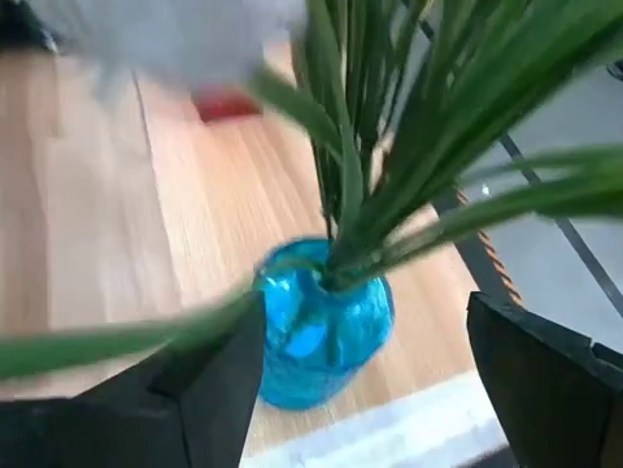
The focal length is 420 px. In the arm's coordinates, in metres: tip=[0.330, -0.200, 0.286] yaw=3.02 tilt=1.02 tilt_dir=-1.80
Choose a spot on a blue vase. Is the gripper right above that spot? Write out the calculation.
Blue vase: at (325, 323)
Where the gripper would land: (304, 430)
Offset right in the picture: about -0.002 m
Offset up in the picture: about 0.024 m
Picture right, in the arm's axes = (cos(yaw), sin(yaw)) = (cos(3.02), sin(3.02)) = (-0.993, 0.121)
Picture up, in the arm's axes = (-sin(yaw), cos(yaw)) = (-0.121, -0.993)
Move = offset right * picture right + offset up * picture up = -0.002 * (-0.993, 0.121) + 0.024 * (-0.121, -0.993) = (-0.001, -0.024) m
New position = tip + move = (0.330, -0.200) + (-0.001, -0.024) = (0.329, -0.224) m
Distance to move = sqrt((-0.001)^2 + (-0.024)^2) = 0.024 m
Lined up (within 0.02 m)? 0.024 >= 0.02, so no
